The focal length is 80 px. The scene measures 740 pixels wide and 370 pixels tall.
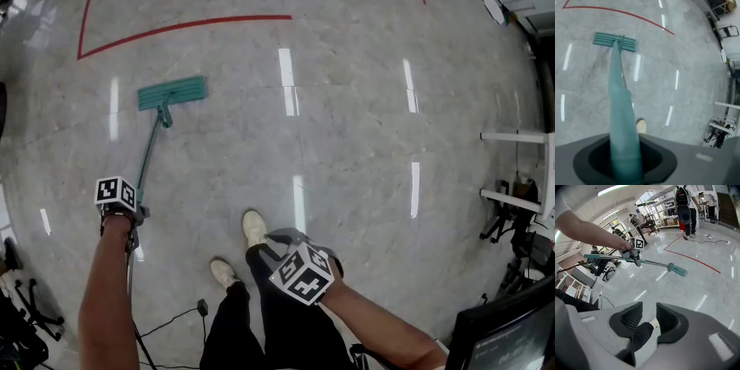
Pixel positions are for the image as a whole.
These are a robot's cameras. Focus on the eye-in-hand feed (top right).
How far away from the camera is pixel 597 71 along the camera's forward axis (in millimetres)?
426

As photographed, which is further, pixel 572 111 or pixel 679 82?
pixel 679 82

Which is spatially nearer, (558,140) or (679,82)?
(558,140)

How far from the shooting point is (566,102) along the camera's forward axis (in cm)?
31.8

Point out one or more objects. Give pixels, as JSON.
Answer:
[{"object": "mop", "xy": [619, 91]}, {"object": "teal handle", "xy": [624, 142]}]

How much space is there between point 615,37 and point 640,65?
284mm

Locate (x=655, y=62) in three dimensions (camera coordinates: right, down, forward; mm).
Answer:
(73, -260, 664)

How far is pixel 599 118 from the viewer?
1.485 feet

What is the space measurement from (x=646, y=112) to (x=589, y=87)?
0.494m

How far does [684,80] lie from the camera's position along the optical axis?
898mm

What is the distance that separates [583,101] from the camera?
387 millimetres

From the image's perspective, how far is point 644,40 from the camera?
0.599 m

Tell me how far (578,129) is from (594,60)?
538mm

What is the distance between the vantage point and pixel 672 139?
3.004 ft

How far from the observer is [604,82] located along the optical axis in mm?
458

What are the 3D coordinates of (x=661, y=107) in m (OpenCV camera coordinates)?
(0.131, 0.136, 0.739)

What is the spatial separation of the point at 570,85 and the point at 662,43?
2.824 feet
